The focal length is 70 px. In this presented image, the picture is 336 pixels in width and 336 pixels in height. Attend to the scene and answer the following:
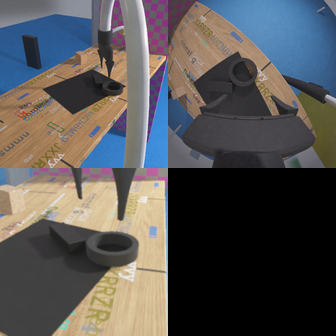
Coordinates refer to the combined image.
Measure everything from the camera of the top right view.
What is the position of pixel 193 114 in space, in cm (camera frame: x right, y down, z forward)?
(-34.3, 18.1, 31.9)

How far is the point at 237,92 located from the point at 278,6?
1.707 metres

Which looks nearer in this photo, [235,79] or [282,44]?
[235,79]

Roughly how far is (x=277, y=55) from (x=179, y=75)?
1.185 metres

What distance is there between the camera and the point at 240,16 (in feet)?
2.872

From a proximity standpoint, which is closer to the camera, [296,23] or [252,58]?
[252,58]

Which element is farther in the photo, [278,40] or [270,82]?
[278,40]

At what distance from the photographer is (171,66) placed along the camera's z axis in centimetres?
24.6

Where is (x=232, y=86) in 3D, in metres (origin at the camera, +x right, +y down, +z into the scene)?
(-0.070, 0.008, 0.259)

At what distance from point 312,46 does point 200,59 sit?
173.3cm

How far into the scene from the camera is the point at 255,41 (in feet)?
3.278

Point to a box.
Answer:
(178, 92)

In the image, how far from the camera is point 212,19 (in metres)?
0.211

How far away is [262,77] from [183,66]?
393 millimetres

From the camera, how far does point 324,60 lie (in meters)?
1.070

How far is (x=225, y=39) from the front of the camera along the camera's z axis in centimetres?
24.1

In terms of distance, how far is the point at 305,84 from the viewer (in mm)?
496

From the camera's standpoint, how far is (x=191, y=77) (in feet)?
0.887
